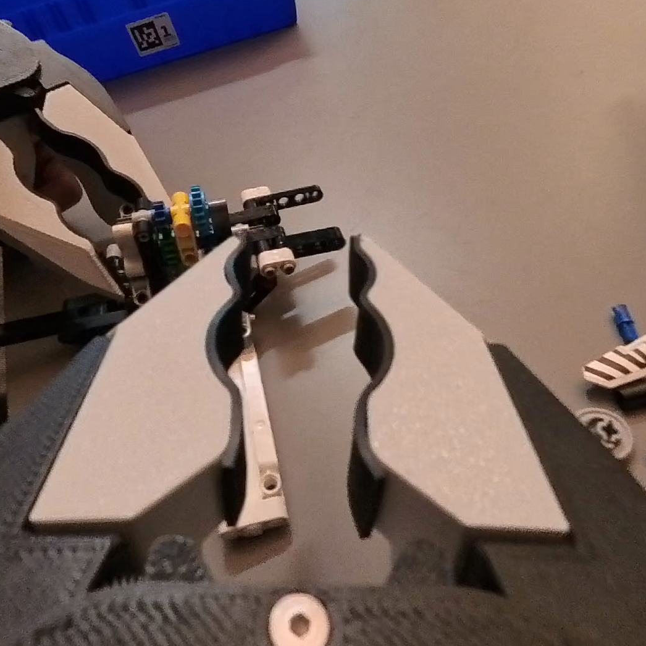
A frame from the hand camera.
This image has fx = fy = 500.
| 3D distance between the assembly at x=184, y=228 and the point at x=25, y=244 | 6.8 cm |
| 3D distance between the point at x=441, y=527 and the point at x=191, y=337 | 5.3 cm |
| 3D distance between the point at x=168, y=645 and the point at x=327, y=611 | 1.6 cm |
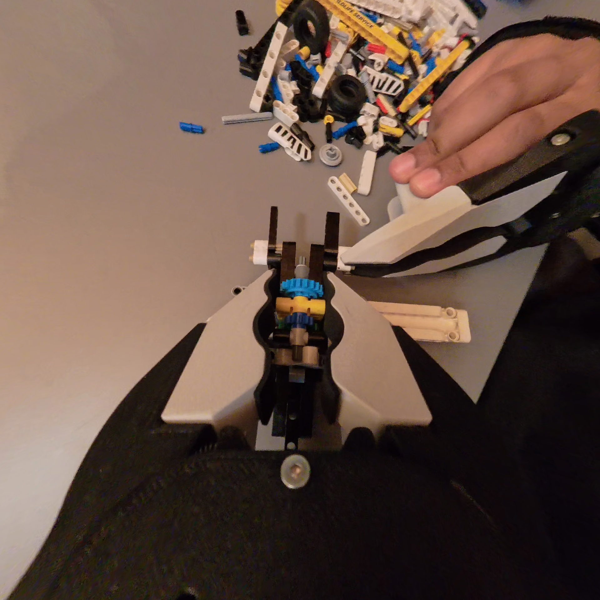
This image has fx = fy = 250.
| 3D distance between the gear assembly at x=300, y=302 and the point at x=561, y=547 | 23.3 cm |
| 3D distance between the point at x=582, y=489 and the point at x=536, y=190 | 19.6 cm |
| 3D distance between the point at x=380, y=437 and the point at x=108, y=137 | 24.8 cm |
